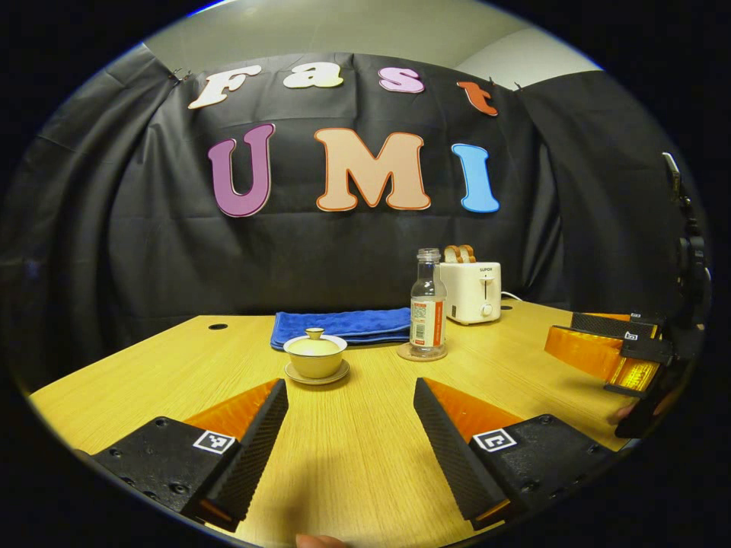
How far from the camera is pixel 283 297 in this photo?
69.7 centimetres

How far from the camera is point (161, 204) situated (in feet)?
1.832

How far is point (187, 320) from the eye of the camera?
625mm

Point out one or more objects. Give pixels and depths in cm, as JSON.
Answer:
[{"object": "lidded teacup", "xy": [315, 357], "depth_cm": 27.6}]

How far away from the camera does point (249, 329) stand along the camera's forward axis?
1.798 ft

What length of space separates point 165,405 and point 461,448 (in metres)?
0.319

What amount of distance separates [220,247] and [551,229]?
1215 mm

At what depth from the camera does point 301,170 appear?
64.2 cm

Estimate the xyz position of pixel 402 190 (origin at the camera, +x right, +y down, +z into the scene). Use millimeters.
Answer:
(115, -287, 695)

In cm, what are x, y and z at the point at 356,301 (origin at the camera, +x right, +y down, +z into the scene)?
(-2.6, 9.3, 73.1)

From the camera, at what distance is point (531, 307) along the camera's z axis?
2.173 feet

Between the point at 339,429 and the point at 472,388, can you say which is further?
the point at 472,388

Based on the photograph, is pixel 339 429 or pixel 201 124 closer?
pixel 339 429

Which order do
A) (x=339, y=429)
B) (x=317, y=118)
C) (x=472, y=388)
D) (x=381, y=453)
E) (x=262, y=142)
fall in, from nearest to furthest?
(x=381, y=453)
(x=339, y=429)
(x=472, y=388)
(x=262, y=142)
(x=317, y=118)

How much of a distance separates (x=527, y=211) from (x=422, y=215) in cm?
46.3

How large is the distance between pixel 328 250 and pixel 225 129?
0.615 metres

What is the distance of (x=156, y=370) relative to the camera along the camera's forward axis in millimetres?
256

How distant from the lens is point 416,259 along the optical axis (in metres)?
0.730
